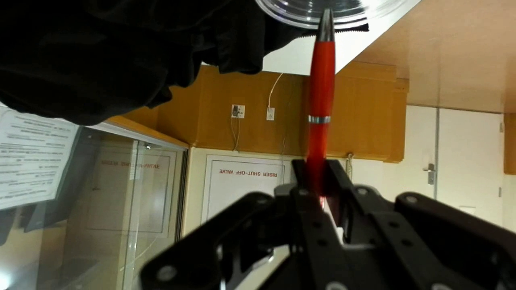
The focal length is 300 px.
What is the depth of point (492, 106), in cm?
365.0
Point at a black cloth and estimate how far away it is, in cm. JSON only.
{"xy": [95, 53], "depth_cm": 28.7}
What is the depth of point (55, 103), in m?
0.31
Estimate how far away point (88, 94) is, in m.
0.30
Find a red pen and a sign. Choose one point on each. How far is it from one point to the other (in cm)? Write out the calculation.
Red pen: at (323, 57), depth ≈ 14.5 cm
Sign: at (36, 137), depth ≈ 67.5 cm
Gap in the image plane ≈ 54.1 cm
Depth gap = 67.5 − 14.5 = 53.0 cm
Distance = √(gap in the image plane² + depth gap²) = √(54.1² + 53.0²) = 75.7 cm
